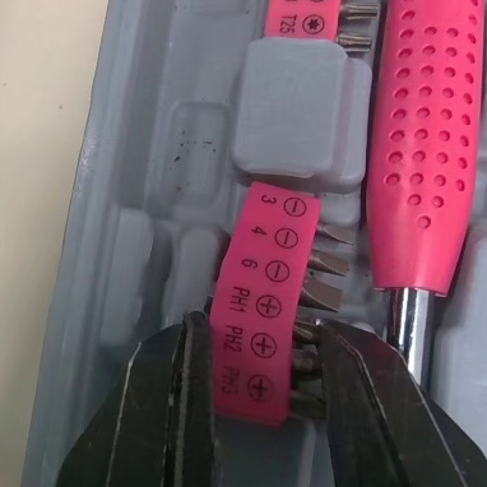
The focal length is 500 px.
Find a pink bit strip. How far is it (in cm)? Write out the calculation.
Position in the image: (263, 320)
Edges: (240, 418), (276, 186)
Size in the image = √((276 - 240)² + (418 - 186)²) = 235 px
Actual size ≈ 4.7 cm
Depth = focal length · actual size / size in the image = 500 · 4.7 / 235 = 10.0 cm
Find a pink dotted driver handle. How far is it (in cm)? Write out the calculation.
Position in the image: (428, 142)
Edges: (372, 129), (476, 137)
Size in the image = √((476 - 372)² + (137 - 129)²) = 104 px
Actual size ≈ 2.0 cm
Depth = focal length · actual size / size in the image = 500 · 2.0 / 104 = 9.6 cm
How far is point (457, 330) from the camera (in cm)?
9.7
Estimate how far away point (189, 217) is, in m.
0.107
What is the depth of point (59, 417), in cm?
9.9
